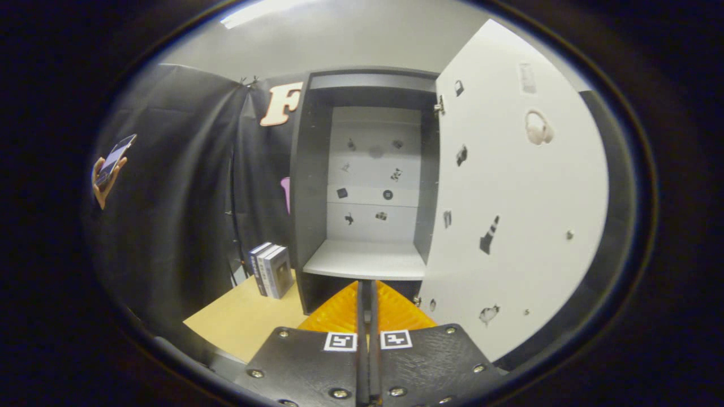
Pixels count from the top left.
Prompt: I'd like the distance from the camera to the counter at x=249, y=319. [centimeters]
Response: The counter at x=249, y=319 sits about 46.2 centimeters away.

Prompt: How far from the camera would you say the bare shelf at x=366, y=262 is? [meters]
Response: It's 0.511 meters away.

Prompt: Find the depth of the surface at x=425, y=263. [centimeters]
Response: It's roughly 49.6 centimeters from the lens.

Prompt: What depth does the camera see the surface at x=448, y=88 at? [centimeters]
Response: 32.1 centimeters from the camera.

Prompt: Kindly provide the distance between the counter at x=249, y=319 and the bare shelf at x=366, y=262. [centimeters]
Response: That's roughly 52.4 centimeters.

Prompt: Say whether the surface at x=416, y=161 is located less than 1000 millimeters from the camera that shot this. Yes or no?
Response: Yes.

